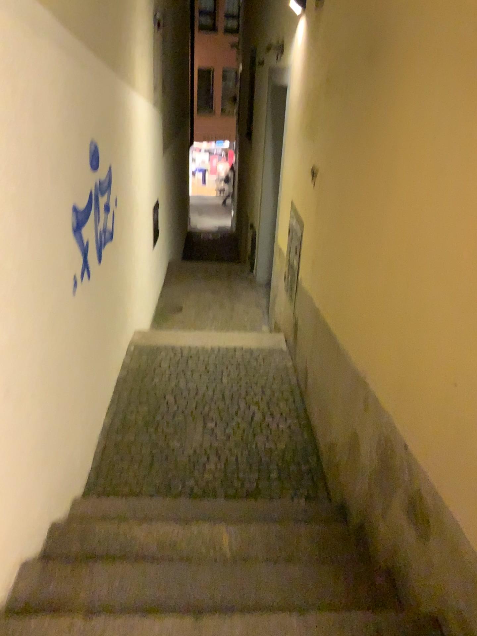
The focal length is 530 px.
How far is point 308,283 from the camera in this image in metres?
3.82

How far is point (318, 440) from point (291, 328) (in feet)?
4.91

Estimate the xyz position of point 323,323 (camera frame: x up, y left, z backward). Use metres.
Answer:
(-0.07, -0.52, -3.22)

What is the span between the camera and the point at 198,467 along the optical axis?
117 inches

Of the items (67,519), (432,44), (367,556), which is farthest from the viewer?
(67,519)

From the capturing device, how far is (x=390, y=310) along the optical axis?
1978 millimetres

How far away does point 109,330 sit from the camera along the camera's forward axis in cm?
346

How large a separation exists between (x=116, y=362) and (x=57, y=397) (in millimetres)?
1839

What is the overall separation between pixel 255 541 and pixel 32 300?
121cm

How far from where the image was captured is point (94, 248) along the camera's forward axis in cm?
287

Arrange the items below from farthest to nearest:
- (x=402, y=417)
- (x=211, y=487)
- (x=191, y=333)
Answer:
(x=191, y=333) → (x=211, y=487) → (x=402, y=417)

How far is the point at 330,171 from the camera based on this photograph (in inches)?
125

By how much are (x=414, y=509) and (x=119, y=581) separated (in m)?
0.95

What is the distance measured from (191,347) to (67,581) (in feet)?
9.46

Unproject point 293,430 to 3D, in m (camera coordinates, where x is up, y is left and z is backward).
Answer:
(-0.76, -0.36, -3.39)

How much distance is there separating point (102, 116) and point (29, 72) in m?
1.33

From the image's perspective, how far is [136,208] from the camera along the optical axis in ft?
14.6

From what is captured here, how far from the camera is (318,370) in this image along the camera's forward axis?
3.33 m

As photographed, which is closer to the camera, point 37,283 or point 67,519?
point 37,283

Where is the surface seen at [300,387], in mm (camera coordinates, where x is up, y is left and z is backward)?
(-560, -462, -3877)

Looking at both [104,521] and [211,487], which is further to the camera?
[211,487]

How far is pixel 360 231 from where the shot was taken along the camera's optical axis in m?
2.48

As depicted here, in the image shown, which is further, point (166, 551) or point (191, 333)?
point (191, 333)
